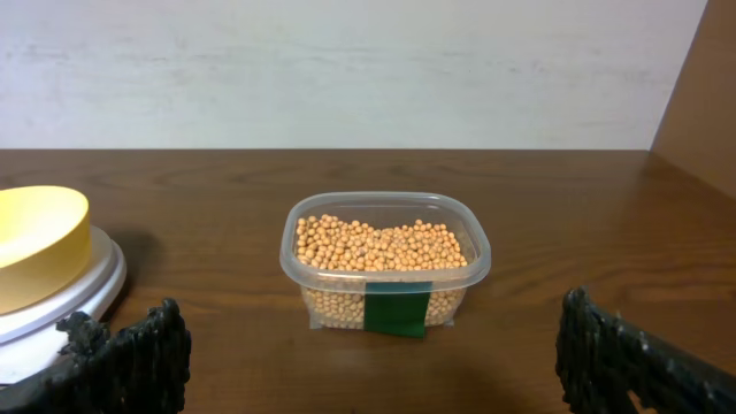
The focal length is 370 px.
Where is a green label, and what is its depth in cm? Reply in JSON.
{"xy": [395, 309], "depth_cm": 27.1}
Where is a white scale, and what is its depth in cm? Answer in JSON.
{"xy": [31, 339], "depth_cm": 25.8}
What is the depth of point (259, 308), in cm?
31.8
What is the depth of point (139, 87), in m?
0.547
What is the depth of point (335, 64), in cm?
55.5
